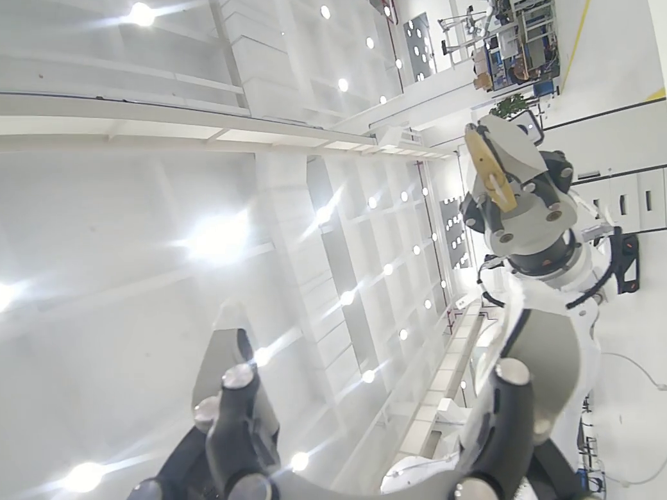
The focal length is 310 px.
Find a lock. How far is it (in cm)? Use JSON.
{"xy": [485, 159], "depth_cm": 19.9}
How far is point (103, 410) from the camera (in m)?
2.71
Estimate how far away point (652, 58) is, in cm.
185.5
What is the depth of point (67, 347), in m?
2.56
